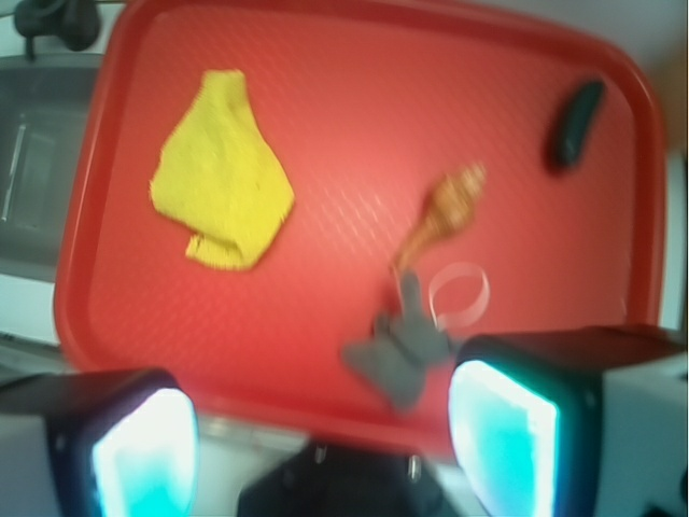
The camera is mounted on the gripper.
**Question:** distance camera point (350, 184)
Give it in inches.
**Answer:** 9.5 in

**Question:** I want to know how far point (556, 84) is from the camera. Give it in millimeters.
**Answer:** 246 mm

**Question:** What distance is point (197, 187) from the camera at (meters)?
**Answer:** 0.221 m

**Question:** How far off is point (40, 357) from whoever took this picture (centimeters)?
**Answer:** 24.2 cm

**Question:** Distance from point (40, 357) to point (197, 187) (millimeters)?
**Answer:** 173 mm

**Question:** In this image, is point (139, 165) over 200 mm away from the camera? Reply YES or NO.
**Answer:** YES

